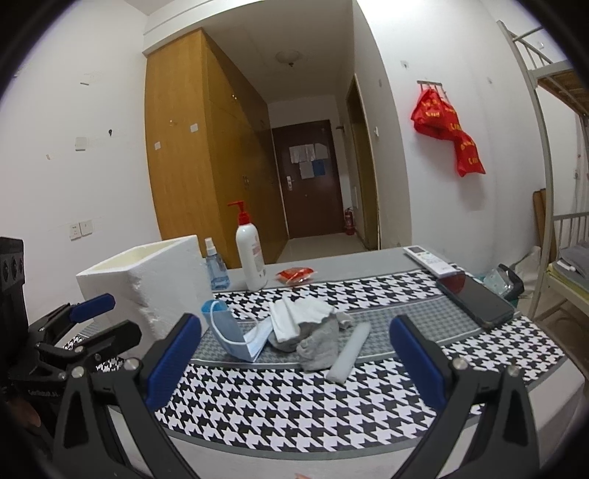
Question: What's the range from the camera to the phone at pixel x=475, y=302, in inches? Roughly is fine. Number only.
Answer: 10

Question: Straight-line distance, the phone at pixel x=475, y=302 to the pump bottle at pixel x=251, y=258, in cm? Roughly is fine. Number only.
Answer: 43

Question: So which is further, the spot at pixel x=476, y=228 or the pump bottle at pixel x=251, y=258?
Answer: spot at pixel x=476, y=228

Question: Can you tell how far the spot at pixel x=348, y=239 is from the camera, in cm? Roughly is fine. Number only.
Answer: 353

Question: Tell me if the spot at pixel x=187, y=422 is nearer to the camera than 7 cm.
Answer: No

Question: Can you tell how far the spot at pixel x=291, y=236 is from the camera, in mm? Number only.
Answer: 4116

